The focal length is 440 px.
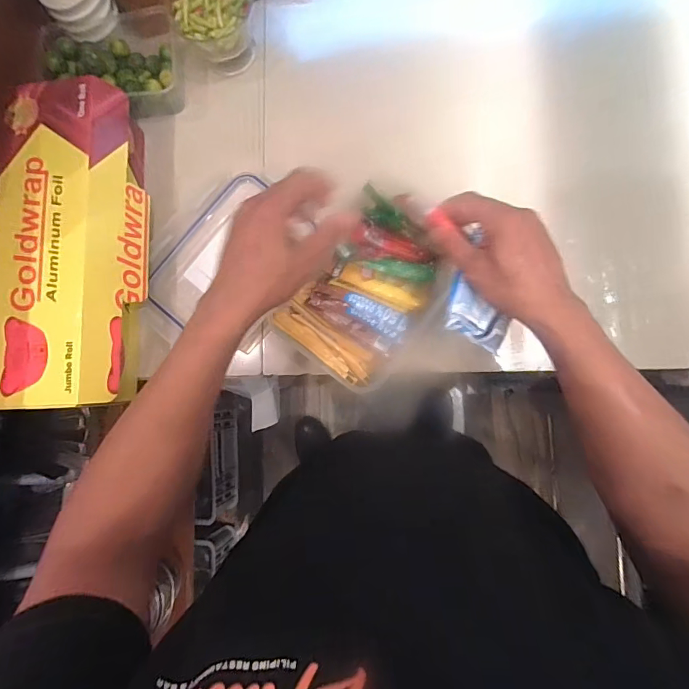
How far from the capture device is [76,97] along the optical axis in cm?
44.5

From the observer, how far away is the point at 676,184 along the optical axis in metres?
0.520

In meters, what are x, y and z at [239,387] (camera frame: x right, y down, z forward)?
(-0.187, 0.074, 0.773)

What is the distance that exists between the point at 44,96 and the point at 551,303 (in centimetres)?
55.0

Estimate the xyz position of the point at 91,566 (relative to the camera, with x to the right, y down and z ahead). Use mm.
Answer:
(-161, 140, 280)

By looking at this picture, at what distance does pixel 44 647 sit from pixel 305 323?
30.7 cm

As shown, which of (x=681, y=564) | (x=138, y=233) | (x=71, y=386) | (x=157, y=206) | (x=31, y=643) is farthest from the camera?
(x=157, y=206)

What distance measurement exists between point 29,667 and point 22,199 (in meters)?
0.417

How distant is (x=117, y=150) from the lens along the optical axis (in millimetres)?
455

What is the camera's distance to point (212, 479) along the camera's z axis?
1.044 metres

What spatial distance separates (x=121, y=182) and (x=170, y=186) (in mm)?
86

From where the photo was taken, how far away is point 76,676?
28.6cm

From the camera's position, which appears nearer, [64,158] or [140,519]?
[140,519]

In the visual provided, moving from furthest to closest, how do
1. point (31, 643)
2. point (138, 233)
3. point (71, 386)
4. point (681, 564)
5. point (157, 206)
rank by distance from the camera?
1. point (157, 206)
2. point (138, 233)
3. point (71, 386)
4. point (681, 564)
5. point (31, 643)

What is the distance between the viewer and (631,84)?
51.9cm

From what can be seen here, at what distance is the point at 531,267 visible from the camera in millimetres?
330

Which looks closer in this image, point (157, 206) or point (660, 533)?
point (660, 533)

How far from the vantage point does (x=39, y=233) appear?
1.432ft

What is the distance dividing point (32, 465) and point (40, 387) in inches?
9.81

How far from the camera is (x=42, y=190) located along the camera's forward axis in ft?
1.443

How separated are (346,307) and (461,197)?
15.6cm

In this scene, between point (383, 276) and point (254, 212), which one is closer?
point (254, 212)

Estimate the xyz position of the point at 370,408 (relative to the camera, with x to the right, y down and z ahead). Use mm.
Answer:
(74, 186, 1304)
